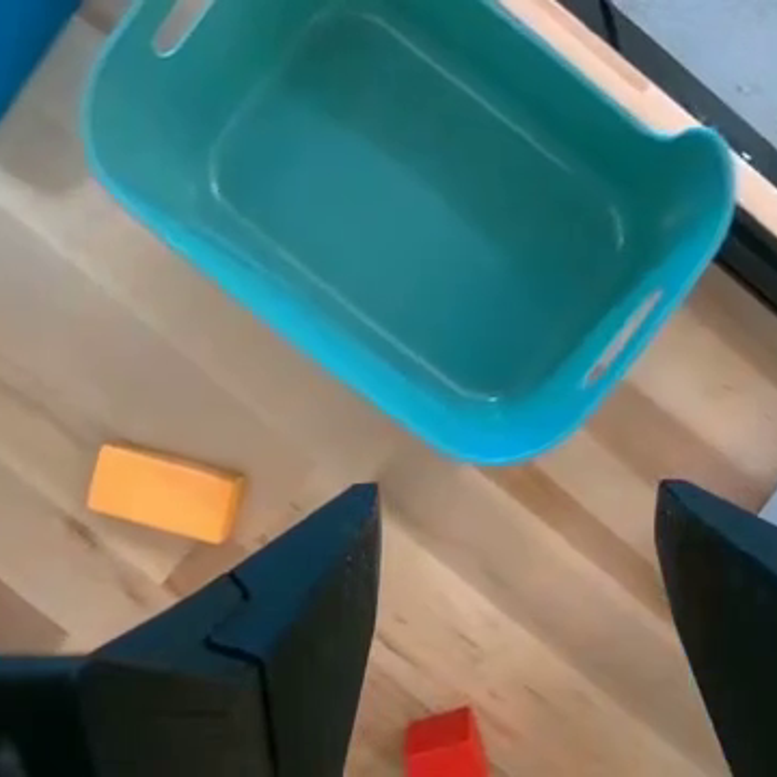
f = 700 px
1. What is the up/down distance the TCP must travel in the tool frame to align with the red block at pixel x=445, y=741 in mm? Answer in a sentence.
In the gripper frame, the vertical correction needed to align with the red block at pixel x=445, y=741 is 193 mm down.
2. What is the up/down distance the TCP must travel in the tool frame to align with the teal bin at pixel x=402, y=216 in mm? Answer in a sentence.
In the gripper frame, the vertical correction needed to align with the teal bin is 19 mm up.
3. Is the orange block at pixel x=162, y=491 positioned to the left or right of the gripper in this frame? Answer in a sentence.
The side of the gripper that the orange block at pixel x=162, y=491 is on is the left.
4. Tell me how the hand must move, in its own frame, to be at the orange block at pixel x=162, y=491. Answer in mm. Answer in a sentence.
In the end effector's own frame, reaching the orange block at pixel x=162, y=491 takes a move of 140 mm to the left, 93 mm down and 175 mm forward.
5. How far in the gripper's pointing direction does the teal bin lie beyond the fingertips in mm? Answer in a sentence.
The teal bin lies ahead of the gripper tips, along the gripper axis, by 227 mm.
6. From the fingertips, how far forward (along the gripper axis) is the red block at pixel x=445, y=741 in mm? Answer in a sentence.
Measured along the approach axis, the fingertips are short of the red block at pixel x=445, y=741 by 134 mm.
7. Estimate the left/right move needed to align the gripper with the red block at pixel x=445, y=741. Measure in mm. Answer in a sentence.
Measured left/right from the fingertips, the red block at pixel x=445, y=741 sits 16 mm to the left.
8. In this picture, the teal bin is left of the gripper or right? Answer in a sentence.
Measured against the claw, the teal bin lies left.
